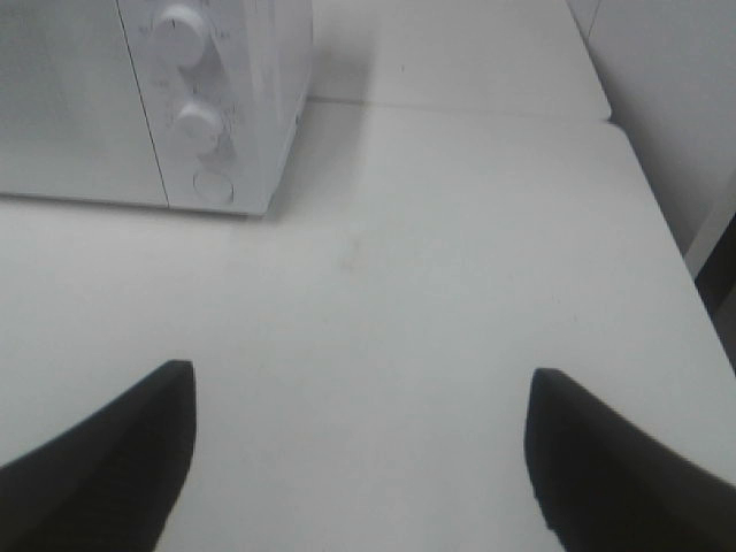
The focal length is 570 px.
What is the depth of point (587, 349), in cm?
45.3
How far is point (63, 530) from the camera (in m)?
0.065
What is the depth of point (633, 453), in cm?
8.7
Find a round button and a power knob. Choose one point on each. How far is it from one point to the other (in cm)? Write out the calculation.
Round button: pixel (179, 25), depth ≈ 40.8 cm
Power knob: pixel (198, 129), depth ≈ 46.4 cm
Gap across the image ≈ 6.1 cm
Depth gap = 46.4 - 40.8 = 5.6 cm
Total distance = sqrt(gap across the image^2 + depth gap^2) = sqrt(6.1^2 + 5.6^2) = 8.3 cm
